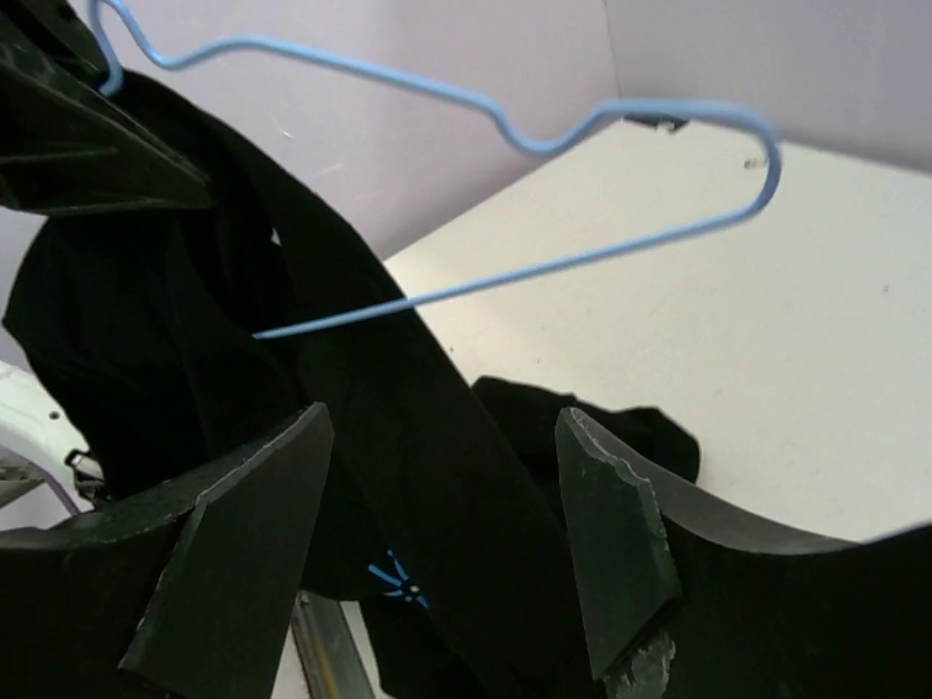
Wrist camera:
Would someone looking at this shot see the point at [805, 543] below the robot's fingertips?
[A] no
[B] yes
B
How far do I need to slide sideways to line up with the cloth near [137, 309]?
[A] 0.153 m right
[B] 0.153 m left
B
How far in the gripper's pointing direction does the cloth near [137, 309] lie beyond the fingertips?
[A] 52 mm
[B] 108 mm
B
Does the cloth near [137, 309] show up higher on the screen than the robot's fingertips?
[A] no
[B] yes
B
